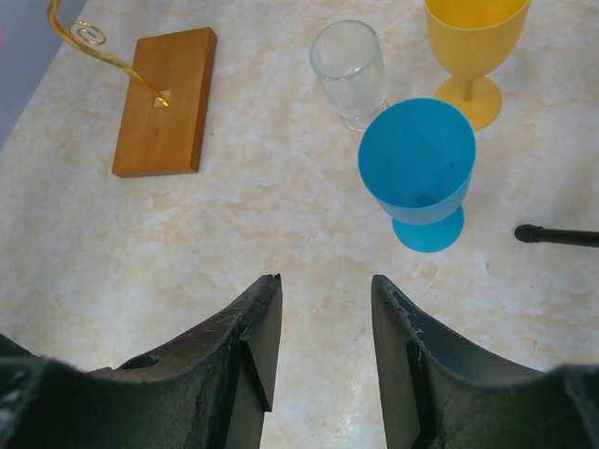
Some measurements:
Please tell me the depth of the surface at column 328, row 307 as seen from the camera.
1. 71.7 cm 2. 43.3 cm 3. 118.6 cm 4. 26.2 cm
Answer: 2. 43.3 cm
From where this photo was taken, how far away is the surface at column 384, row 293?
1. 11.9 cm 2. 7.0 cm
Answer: 1. 11.9 cm
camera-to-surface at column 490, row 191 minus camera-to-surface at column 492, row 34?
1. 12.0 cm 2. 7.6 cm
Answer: 1. 12.0 cm
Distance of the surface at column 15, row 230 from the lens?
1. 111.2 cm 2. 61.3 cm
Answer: 2. 61.3 cm
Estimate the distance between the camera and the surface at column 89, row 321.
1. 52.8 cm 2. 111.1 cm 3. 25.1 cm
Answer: 1. 52.8 cm
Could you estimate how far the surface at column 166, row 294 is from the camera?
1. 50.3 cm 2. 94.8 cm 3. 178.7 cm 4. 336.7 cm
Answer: 1. 50.3 cm
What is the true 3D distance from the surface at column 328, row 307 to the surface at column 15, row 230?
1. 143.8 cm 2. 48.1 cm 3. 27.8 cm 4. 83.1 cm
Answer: 2. 48.1 cm
